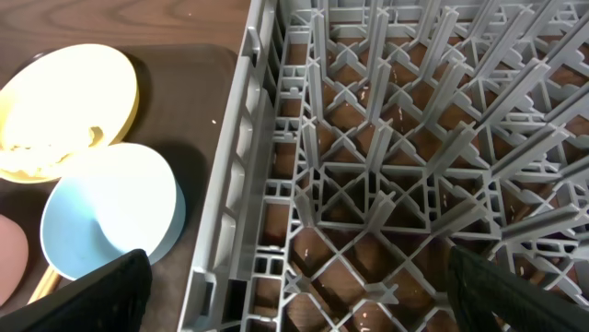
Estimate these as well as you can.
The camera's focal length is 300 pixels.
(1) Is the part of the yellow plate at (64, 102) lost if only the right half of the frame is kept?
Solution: Yes
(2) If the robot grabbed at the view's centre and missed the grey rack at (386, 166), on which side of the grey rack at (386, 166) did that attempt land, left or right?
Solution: Left
